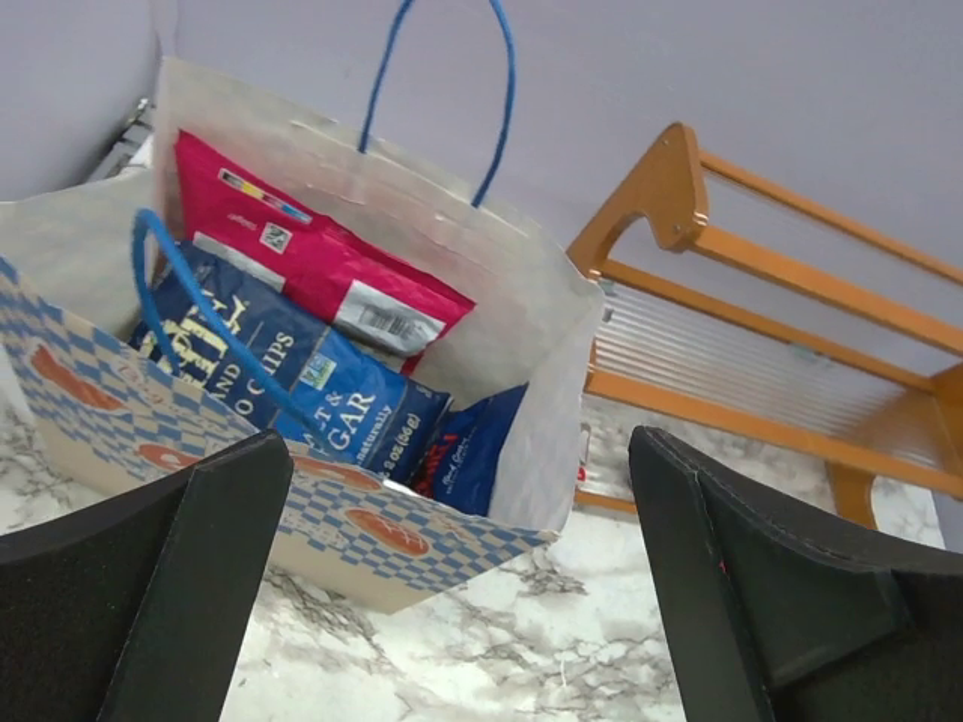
Which of the gripper's sides, right or left, faces the red packet located at column 382, row 301 from the wrist camera's view?
=> left
To bring the red packet located at column 382, row 301 within the gripper's grasp, should the gripper travel toward the camera image's left side?
=> yes
